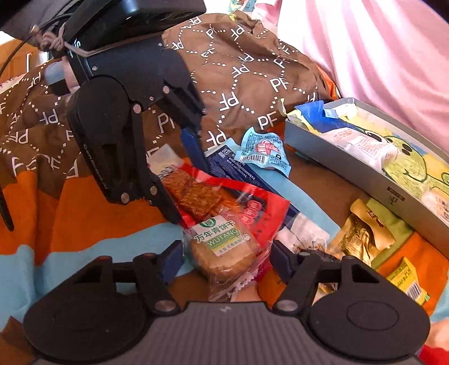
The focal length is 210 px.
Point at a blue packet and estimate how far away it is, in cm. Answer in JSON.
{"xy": [264, 151], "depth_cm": 23.9}
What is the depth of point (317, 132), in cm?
28.4
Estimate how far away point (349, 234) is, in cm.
18.0
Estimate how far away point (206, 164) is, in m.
0.217
